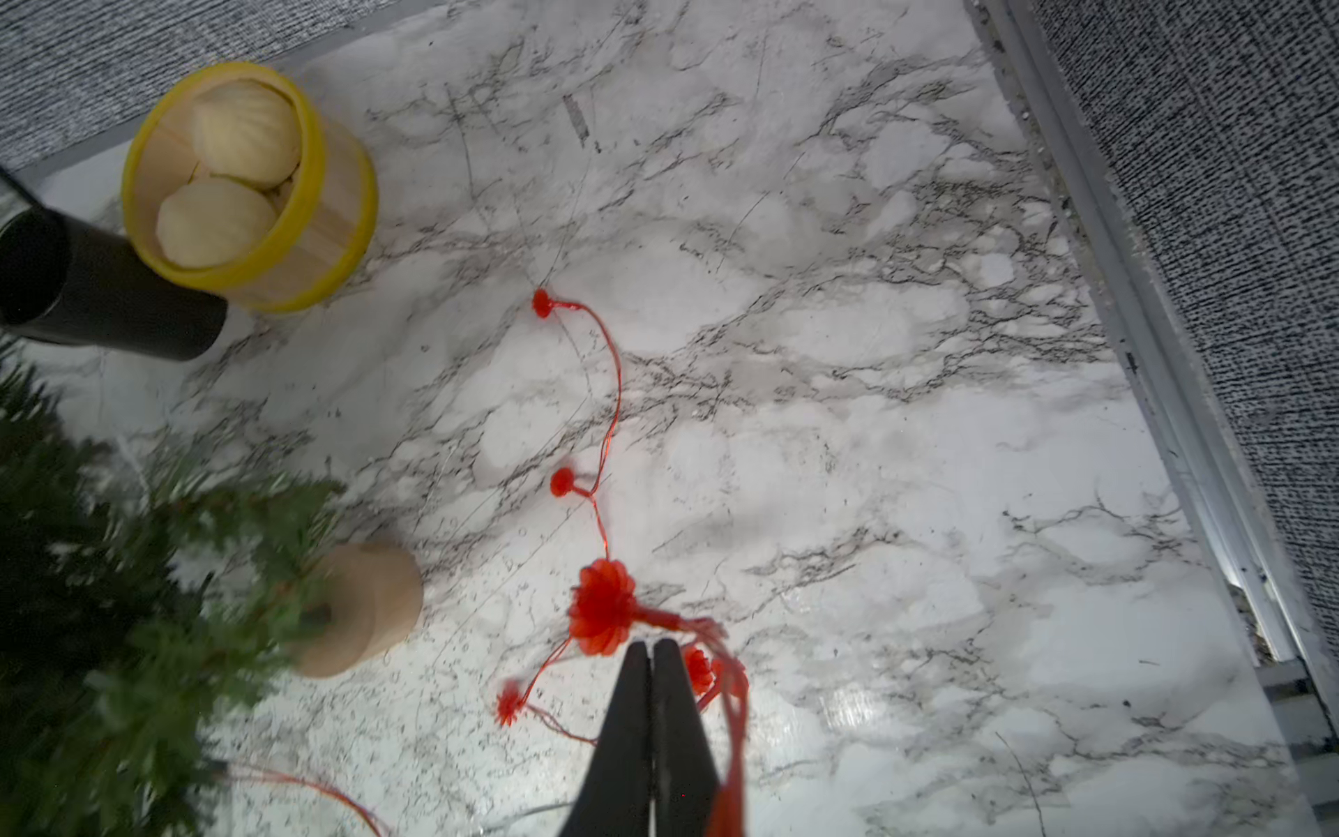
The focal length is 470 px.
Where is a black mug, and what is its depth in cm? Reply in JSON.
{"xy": [160, 321], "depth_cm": 36.3}
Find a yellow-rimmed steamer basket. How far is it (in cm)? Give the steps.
Position in the image: (309, 251)
Opposite edges: (173, 282), (319, 113)
Apparent span = √((319 - 173)² + (282 - 113)²) = 223 px
True span ≈ 15.3 cm
Distance from the camera = focal length · true span / apparent span = 470 · 15.3 / 223 = 32.2 cm
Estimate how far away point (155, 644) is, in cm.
18.6
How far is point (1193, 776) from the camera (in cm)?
25.9
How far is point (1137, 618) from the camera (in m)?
0.274
